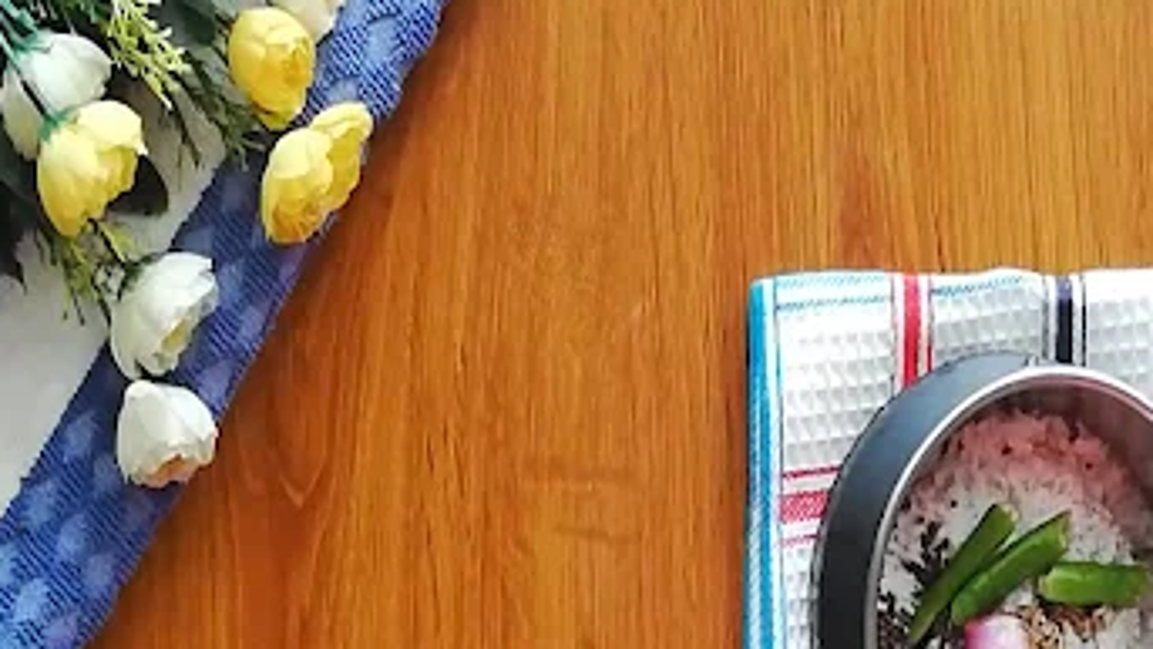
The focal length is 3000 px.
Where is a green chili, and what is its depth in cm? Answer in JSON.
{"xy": [963, 569], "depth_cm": 75.5}
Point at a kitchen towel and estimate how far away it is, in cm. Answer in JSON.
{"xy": [791, 485], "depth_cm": 76.9}
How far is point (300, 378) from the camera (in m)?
0.770
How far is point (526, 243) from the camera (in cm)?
77.6
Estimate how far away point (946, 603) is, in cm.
75.7
